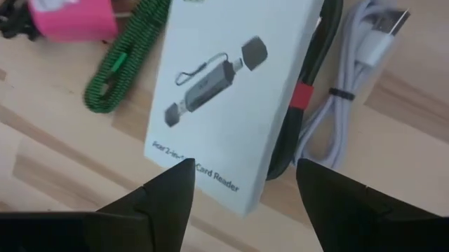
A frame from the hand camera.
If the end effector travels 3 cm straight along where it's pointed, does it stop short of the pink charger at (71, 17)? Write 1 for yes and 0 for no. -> 1
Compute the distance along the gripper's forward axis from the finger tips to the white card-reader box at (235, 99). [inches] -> 0.8 in forward.
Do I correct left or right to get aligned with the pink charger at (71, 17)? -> Looks like left.
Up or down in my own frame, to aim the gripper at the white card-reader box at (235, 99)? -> The gripper should go up.
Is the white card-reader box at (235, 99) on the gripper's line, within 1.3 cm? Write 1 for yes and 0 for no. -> 0
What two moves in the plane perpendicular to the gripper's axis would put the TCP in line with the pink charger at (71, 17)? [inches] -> Go 3.8 in left and 2.7 in up.
